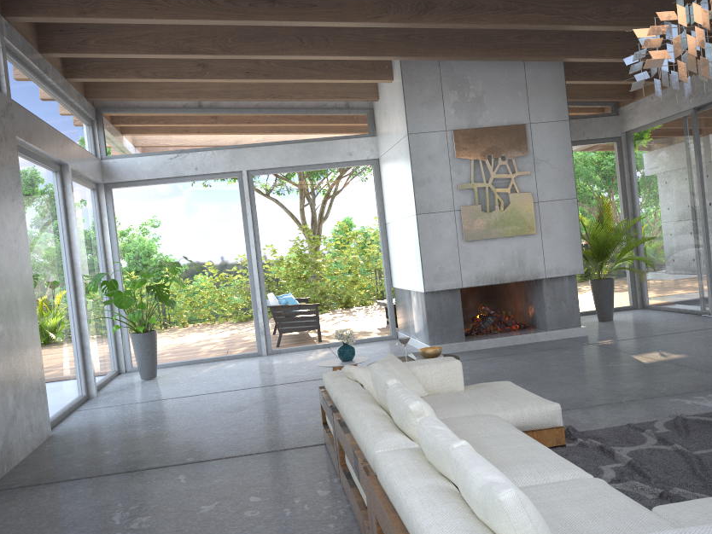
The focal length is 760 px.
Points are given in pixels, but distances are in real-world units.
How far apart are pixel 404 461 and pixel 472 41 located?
6692 mm

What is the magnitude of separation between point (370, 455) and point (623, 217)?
377 inches

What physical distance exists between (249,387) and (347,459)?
14.0 ft

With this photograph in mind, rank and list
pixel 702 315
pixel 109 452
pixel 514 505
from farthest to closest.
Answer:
pixel 702 315
pixel 109 452
pixel 514 505

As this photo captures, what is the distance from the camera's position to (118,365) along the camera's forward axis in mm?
10644

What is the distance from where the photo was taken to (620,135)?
11.7 m

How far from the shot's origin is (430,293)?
9254mm

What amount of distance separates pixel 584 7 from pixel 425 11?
1.61 metres

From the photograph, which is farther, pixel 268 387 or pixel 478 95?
pixel 478 95

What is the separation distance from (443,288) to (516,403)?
453 centimetres

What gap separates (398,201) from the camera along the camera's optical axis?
10.1 metres

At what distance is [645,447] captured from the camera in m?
4.42

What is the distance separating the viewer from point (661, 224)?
10945 mm

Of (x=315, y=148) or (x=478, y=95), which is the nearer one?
(x=478, y=95)

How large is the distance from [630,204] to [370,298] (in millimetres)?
4303

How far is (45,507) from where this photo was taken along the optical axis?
457 centimetres

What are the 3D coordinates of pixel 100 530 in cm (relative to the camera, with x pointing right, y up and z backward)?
(-137, -141, -404)

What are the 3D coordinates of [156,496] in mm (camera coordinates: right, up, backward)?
(-1200, -1380, -4552)

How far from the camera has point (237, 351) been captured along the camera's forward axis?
1094cm

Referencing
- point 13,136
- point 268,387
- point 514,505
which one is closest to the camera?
point 514,505

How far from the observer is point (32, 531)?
163 inches

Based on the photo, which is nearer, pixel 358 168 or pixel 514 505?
pixel 514 505

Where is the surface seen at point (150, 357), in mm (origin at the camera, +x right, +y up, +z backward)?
(-2611, -1157, -9633)
